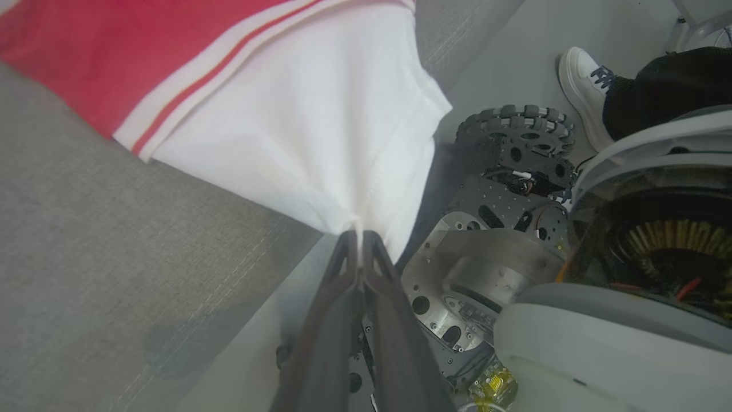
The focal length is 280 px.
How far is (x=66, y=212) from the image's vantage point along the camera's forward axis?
0.122 m

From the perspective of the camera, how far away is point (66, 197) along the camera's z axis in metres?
0.122

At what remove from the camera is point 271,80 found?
144 millimetres

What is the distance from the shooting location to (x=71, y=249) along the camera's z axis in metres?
0.124

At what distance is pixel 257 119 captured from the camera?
14.4 cm

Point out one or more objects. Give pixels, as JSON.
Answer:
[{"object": "white sleeve", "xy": [319, 131]}]
